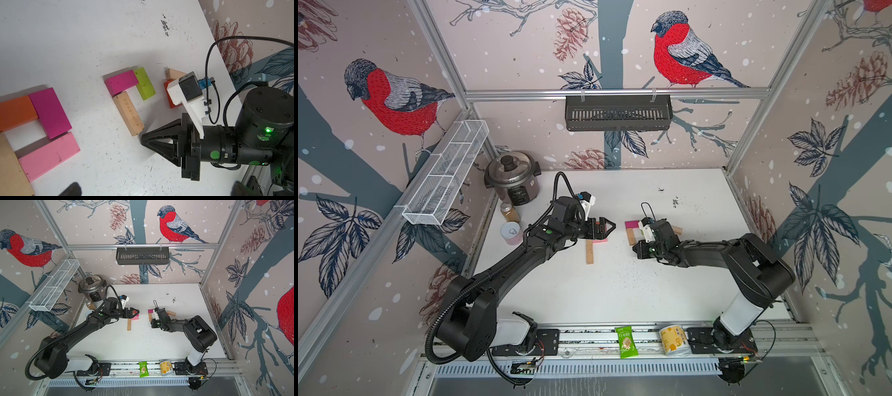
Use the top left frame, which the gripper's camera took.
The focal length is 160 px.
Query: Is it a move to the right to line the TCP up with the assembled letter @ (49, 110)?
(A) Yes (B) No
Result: B
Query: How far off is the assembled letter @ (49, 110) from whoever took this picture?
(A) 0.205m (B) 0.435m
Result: A
